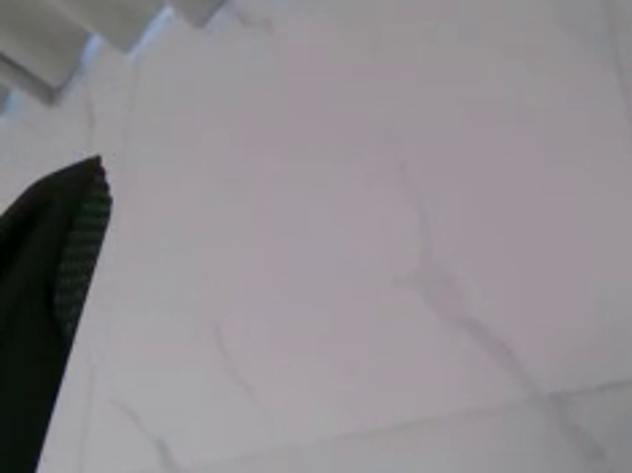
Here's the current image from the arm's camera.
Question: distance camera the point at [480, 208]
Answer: 104.3 centimetres

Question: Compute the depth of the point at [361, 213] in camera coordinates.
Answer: 113.9 centimetres

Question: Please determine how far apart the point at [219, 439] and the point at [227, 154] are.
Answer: 43.2 centimetres

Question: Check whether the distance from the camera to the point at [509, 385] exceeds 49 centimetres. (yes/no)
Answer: yes

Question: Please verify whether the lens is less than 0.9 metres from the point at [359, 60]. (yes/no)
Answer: no

